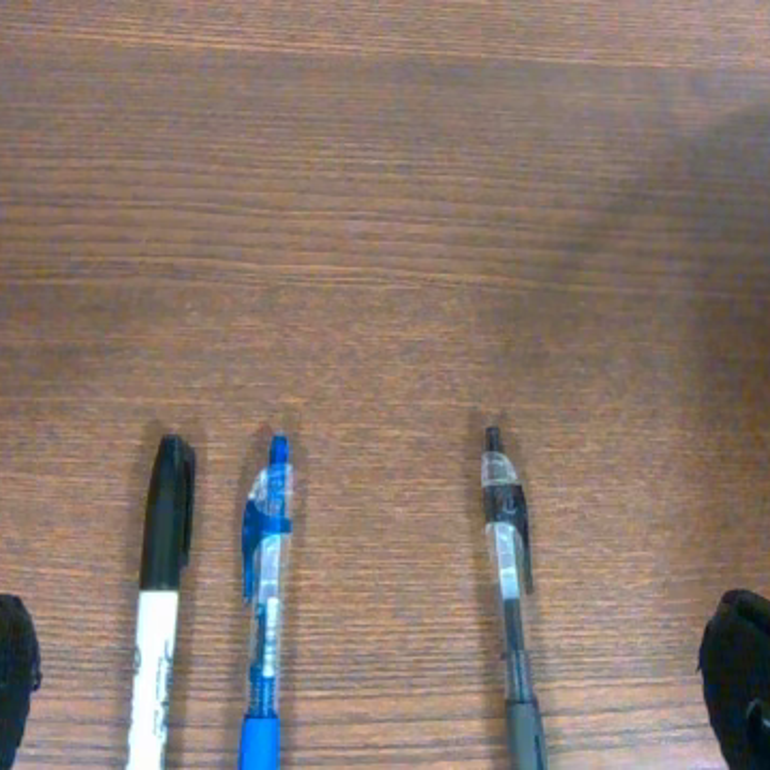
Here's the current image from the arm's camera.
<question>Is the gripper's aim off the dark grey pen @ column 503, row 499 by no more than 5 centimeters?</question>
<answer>no</answer>
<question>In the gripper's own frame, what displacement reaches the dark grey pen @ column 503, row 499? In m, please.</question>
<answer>Go 0.042 meters to the right, 0.063 meters down and 0.121 meters forward.</answer>
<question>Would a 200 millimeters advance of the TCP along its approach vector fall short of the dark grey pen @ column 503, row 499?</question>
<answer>no</answer>
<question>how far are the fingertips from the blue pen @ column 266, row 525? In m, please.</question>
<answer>roughly 0.136 meters</answer>
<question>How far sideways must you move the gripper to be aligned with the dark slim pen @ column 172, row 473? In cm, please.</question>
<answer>It's 6.8 centimeters to the left.</answer>
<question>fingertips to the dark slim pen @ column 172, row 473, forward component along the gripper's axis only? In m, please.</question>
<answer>Approximately 0.123 meters.</answer>
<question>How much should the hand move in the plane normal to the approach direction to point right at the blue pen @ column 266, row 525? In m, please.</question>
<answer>To center the blue pen @ column 266, row 525 on the tool axis, the gripper moves 0.036 meters to the left and 0.067 meters down.</answer>
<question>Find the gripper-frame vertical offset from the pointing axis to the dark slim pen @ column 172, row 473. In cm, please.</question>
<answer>The gripper's vertical error to the dark slim pen @ column 172, row 473, expressed in its own frame, is 5.5 centimeters down.</answer>
